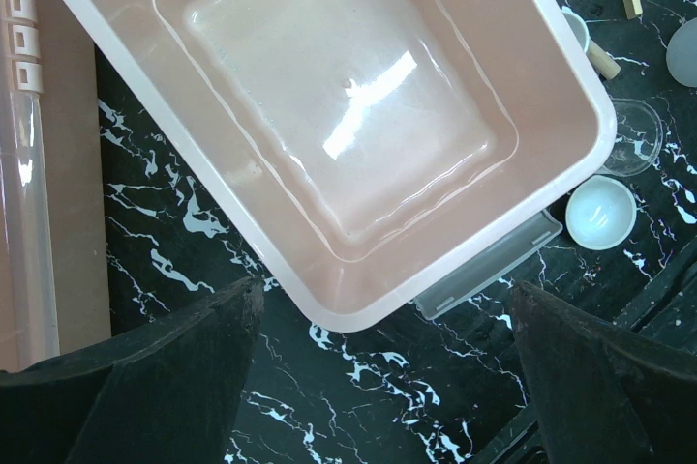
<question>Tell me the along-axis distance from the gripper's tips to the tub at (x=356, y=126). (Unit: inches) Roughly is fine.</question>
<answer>9 inches</answer>
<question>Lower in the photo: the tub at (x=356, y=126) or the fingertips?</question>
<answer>The fingertips</answer>
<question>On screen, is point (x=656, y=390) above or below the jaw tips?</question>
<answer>Below</answer>
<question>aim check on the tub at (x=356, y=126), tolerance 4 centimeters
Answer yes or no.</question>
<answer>No</answer>
